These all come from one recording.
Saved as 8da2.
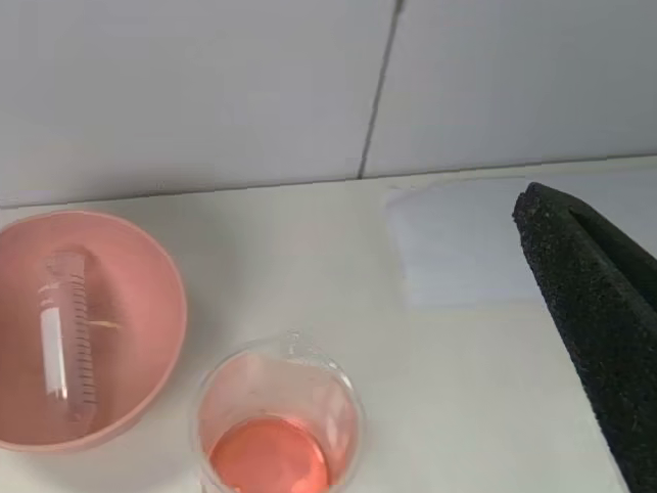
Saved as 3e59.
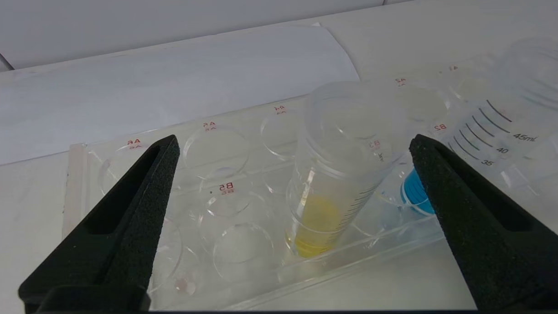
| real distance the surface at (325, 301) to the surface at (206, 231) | 84 millimeters |
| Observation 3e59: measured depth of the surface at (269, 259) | 181 millimeters |
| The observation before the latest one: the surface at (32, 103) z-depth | 394 millimeters |
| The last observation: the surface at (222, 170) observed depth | 217 millimeters |
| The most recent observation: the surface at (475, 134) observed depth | 120 millimeters |
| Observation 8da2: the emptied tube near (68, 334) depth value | 380 millimeters |
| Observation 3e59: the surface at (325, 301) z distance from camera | 173 millimeters |
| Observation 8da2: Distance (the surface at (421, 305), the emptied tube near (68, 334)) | 236 millimeters |
